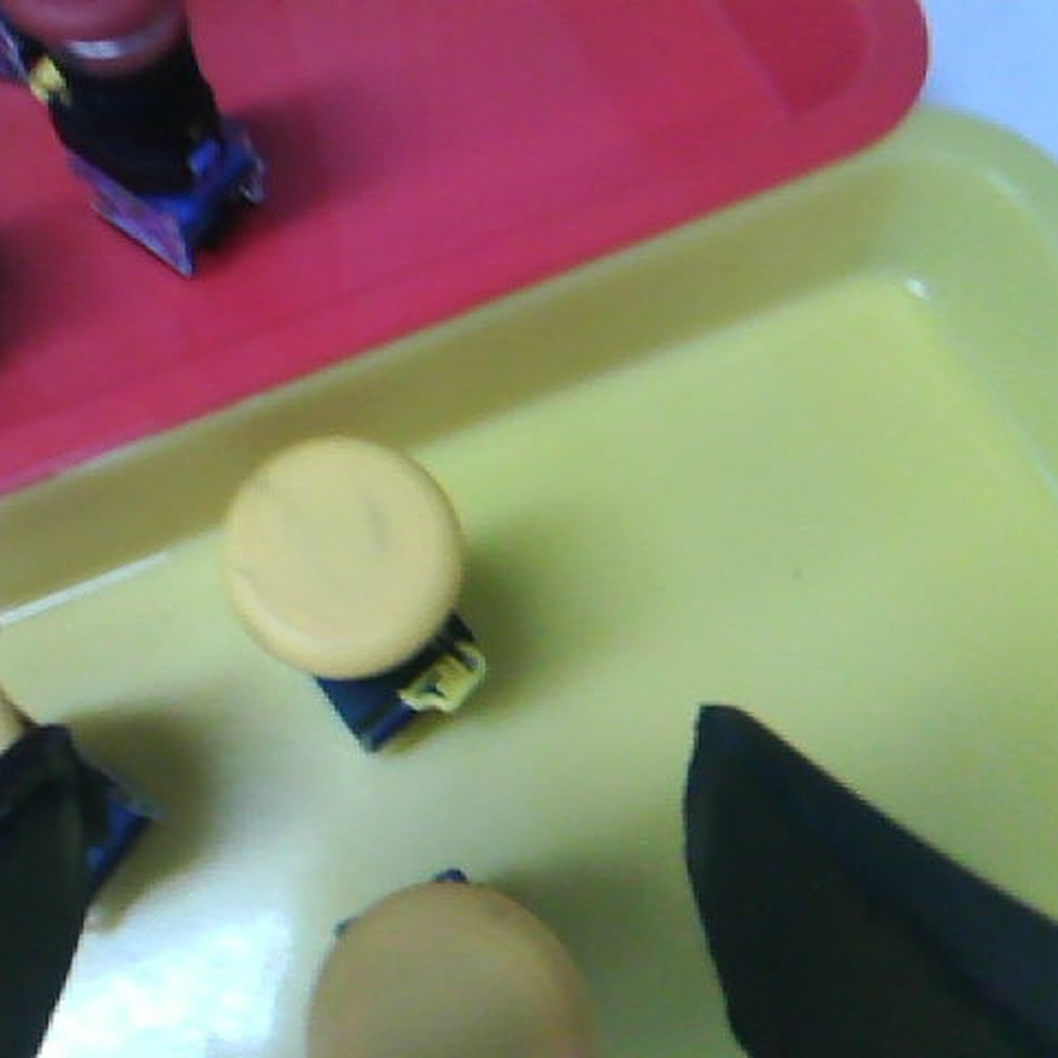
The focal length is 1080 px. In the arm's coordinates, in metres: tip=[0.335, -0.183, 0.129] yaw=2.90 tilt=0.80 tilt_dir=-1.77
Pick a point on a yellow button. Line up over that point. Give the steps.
Yellow button: pixel (342, 560)
Going straight down, the gripper lands at: (420, 853)
Offset right in the image ≈ -0.010 m
Offset up in the image ≈ 0.042 m
Image right, in the arm's axes = (cos(yaw), sin(yaw)) = (cos(2.90), sin(2.90)) = (-0.971, 0.239)
Image up, in the arm's axes = (-sin(yaw), cos(yaw)) = (-0.239, -0.971)
Move = offset right · image right + offset up · image up = -0.010 · (-0.971, 0.239) + 0.042 · (-0.239, -0.971) = (0.000, -0.043) m
New position = tip + move = (0.335, -0.183) + (0.000, -0.043) = (0.335, -0.226) m
Distance to move = √(0.000² + (-0.043)²) = 0.043 m
Lined up to begin with (within 0.02 m)? 0.043 ≥ 0.02, so no
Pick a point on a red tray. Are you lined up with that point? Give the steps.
Red tray: pixel (459, 153)
Going straight down, the gripper lands at: (420, 853)
Offset right in the image ≈ 0.014 m
Offset up in the image ≈ 0.181 m
Image right, in the arm's axes = (cos(yaw), sin(yaw)) = (cos(2.90), sin(2.90)) = (-0.971, 0.239)
Image up, in the arm's axes = (-sin(yaw), cos(yaw)) = (-0.239, -0.971)
Move = offset right · image right + offset up · image up = 0.014 · (-0.971, 0.239) + 0.181 · (-0.239, -0.971) = (-0.057, -0.172) m
New position = tip + move = (0.335, -0.183) + (-0.057, -0.172) = (0.278, -0.355) m
Distance to move = √((-0.057)² + (-0.172)²) = 0.181 m
Lined up (within 0.02 m)? 0.181 ≥ 0.02, so no
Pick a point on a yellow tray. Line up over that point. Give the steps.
Yellow tray: pixel (763, 461)
Going straight down, the gripper lands at: (420, 853)
Offset right in the image ≈ 0.078 m
Offset up in the image ≈ 0.090 m
Image right, in the arm's axes = (cos(yaw), sin(yaw)) = (cos(2.90), sin(2.90)) = (-0.971, 0.239)
Image up, in the arm's axes = (-sin(yaw), cos(yaw)) = (-0.239, -0.971)
Move = offset right · image right + offset up · image up = 0.078 · (-0.971, 0.239) + 0.090 · (-0.239, -0.971) = (-0.097, -0.069) m
New position = tip + move = (0.335, -0.183) + (-0.097, -0.069) = (0.238, -0.252) m
Distance to move = √((-0.097)² + (-0.069)²) = 0.119 m
Lined up to begin with (within 0.02 m)? 0.119 ≥ 0.02, so no
